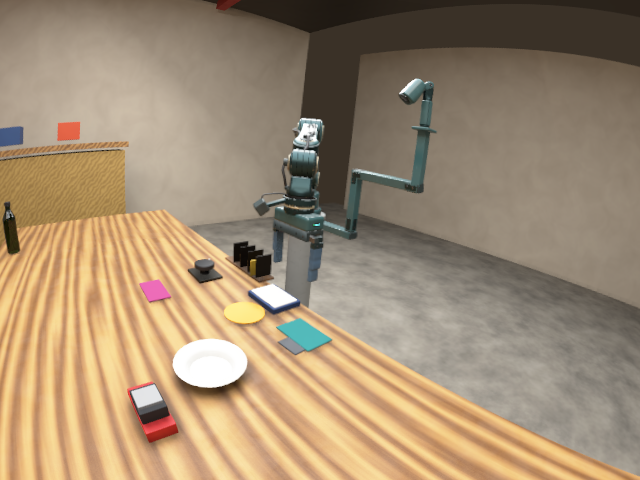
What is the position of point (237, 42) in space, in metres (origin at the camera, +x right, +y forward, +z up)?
(-1.164, 3.666, 2.786)

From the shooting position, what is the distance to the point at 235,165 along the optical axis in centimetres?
430.8

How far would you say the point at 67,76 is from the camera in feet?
7.655

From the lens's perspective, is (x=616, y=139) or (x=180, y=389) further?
(x=616, y=139)

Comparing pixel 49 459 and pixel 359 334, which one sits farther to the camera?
pixel 359 334

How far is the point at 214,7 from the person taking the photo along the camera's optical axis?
3231 millimetres

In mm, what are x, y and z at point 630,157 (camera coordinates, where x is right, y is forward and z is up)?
(4036, 2485, 1072)

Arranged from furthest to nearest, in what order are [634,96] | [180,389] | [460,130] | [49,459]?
[460,130], [634,96], [180,389], [49,459]

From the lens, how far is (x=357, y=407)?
516 mm

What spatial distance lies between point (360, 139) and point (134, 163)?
406.2 centimetres

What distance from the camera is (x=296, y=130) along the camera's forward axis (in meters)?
0.835

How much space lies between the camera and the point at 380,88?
5.222m

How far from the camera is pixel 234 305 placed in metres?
0.813

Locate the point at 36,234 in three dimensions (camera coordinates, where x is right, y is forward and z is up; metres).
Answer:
(-1.427, 1.103, 0.028)

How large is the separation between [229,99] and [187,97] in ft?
2.066

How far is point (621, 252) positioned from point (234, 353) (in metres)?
4.712

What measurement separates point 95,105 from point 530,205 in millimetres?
5779

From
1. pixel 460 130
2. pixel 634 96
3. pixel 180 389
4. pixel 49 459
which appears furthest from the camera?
pixel 460 130

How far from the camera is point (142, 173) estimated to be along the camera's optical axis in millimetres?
3393

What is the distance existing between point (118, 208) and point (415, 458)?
295.2 centimetres

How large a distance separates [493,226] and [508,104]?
1.853 m

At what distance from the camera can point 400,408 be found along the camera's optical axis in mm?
516

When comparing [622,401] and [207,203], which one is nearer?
[622,401]
